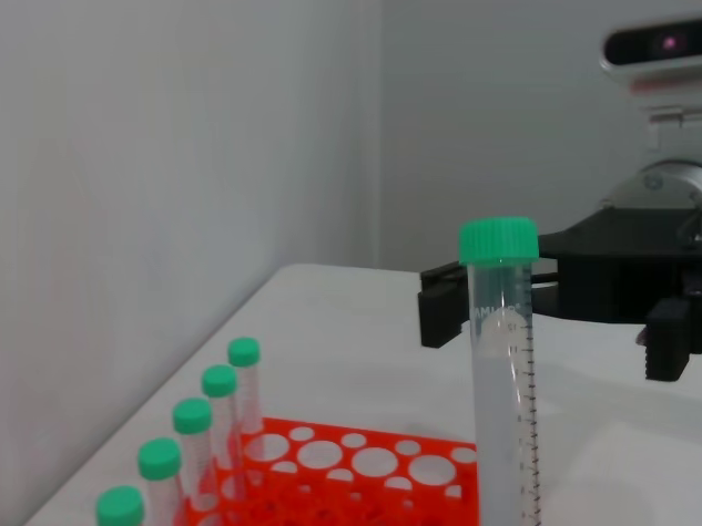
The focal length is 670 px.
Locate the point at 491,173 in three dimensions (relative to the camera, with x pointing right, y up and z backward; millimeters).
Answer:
(228, 146, -1102)

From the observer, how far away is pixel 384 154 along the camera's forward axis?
1.156 m

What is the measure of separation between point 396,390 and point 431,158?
0.620m

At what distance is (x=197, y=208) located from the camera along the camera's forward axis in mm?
630

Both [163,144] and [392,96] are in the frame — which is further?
[392,96]

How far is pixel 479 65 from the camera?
3.452ft

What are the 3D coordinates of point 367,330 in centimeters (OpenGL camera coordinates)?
(1.7, -6.9, -68.4)

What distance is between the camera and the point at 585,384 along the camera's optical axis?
0.591m

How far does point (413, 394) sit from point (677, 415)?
21.0cm

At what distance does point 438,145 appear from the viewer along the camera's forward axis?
1117mm

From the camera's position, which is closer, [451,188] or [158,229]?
[158,229]

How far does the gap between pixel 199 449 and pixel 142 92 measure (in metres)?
0.301

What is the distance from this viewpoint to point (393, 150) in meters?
1.147

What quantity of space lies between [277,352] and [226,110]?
0.242 meters

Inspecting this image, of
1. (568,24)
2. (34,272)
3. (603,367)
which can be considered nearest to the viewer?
(34,272)

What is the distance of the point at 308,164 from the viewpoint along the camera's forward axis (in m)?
0.884

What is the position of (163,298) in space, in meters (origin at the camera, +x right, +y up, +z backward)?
(-0.165, -0.031, -0.593)

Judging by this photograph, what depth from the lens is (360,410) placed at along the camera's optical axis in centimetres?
56.1

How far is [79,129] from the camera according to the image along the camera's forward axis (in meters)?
0.468

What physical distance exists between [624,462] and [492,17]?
2.420 ft

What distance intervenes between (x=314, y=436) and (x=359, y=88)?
2.297 ft

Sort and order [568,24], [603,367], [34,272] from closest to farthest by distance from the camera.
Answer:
[34,272]
[603,367]
[568,24]

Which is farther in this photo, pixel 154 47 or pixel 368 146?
pixel 368 146
